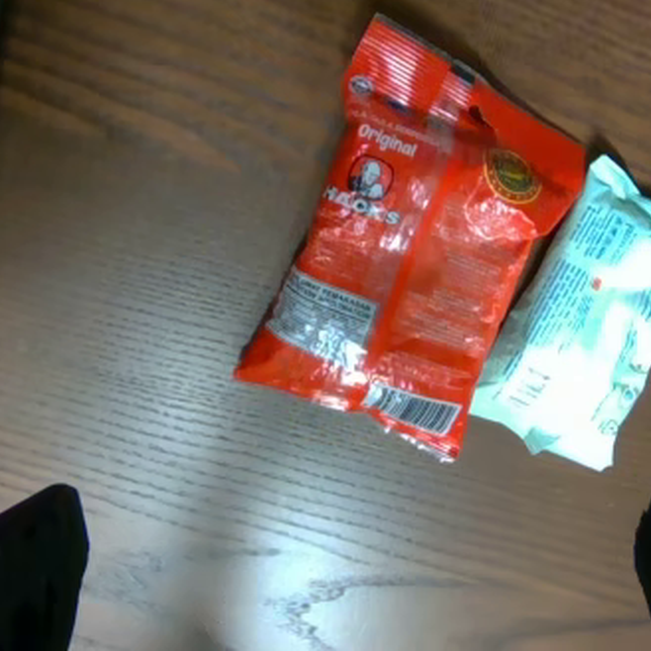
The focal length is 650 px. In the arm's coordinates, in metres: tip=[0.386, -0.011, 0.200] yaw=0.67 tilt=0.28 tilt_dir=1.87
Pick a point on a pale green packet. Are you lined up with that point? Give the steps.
Pale green packet: pixel (632, 276)
Going straight down, the gripper lands at: (310, 294)
Gap right in the picture ≈ 0.142 m
Gap up in the picture ≈ 0.006 m
Picture right, in the arm's axes = (cos(yaw), sin(yaw)) = (cos(0.67), sin(0.67)) = (0.784, 0.621)
Picture up, in the arm's axes = (-sin(yaw), cos(yaw)) = (-0.621, 0.784)
Move = gap right * picture right + gap up * picture up = 0.142 * (0.784, 0.621) + 0.006 * (-0.621, 0.784) = (0.108, 0.093) m
Goal = tip + move = (0.386, -0.011) + (0.108, 0.093) = (0.494, 0.082) m
Length of the move = sqrt(0.108^2 + 0.093^2) = 0.143 m
Lined up (within 0.02 m)? 0.143 >= 0.02, so no
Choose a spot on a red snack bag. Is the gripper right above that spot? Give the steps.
Red snack bag: pixel (456, 177)
Going straight down, the gripper lands at: (310, 294)
Gap right in the picture ≈ 0.058 m
Gap up in the picture ≈ 0.049 m
Picture right, in the arm's axes = (cos(yaw), sin(yaw)) = (cos(0.67), sin(0.67)) = (0.784, 0.621)
Picture up, in the arm's axes = (-sin(yaw), cos(yaw)) = (-0.621, 0.784)
Move = gap right * picture right + gap up * picture up = 0.058 * (0.784, 0.621) + 0.049 * (-0.621, 0.784) = (0.015, 0.074) m
Goal = tip + move = (0.386, -0.011) + (0.015, 0.074) = (0.401, 0.063) m
Length of the move = sqrt(0.015^2 + 0.074^2) = 0.076 m
Lined up (within 0.02 m)? 0.076 >= 0.02, so no
